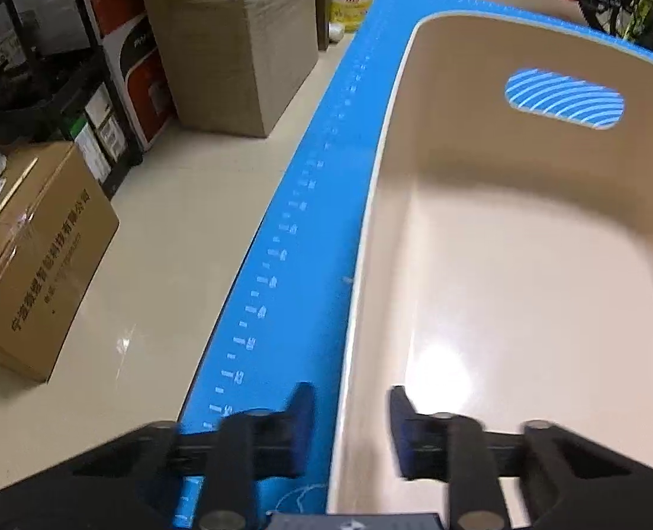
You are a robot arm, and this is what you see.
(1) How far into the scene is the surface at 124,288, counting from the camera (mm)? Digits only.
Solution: 809
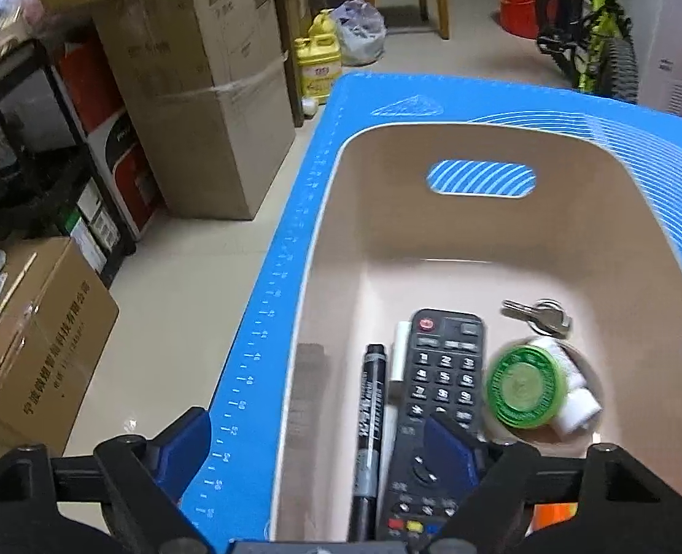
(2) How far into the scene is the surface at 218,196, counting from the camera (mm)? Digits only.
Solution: 1087
